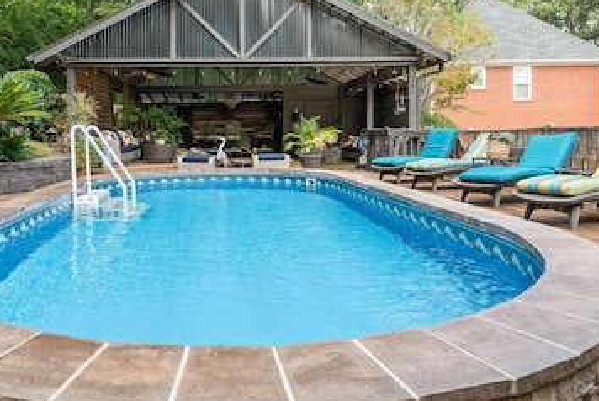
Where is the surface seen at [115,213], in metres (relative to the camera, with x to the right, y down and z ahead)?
(-2.55, 0.17, 6.53)

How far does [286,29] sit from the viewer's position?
36.5ft

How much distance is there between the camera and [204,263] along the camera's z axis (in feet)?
14.6

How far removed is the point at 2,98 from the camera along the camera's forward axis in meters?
6.90

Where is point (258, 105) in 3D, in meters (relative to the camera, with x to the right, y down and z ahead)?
(-1.63, -3.62, 18.22)

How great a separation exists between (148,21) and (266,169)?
4348mm

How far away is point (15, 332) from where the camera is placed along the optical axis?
1.92 m

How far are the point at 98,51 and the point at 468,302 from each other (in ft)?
31.3

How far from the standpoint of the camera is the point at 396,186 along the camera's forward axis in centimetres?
787

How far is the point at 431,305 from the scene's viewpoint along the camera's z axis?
359 cm

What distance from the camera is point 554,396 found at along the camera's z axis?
6.27ft

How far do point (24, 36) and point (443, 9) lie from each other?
1437 cm

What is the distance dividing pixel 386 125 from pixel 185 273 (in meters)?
12.4

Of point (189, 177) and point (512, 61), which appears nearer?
point (189, 177)

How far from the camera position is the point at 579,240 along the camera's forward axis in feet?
12.8

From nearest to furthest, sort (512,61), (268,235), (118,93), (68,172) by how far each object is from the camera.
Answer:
(268,235)
(68,172)
(118,93)
(512,61)

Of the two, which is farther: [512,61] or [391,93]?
[512,61]

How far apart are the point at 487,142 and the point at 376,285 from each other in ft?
18.5

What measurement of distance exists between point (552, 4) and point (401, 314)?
27254mm

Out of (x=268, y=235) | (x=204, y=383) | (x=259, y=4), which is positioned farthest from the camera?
(x=259, y=4)

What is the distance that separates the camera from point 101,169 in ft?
33.6

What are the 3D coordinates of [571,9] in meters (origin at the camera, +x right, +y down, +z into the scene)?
(13.07, -9.48, 25.38)
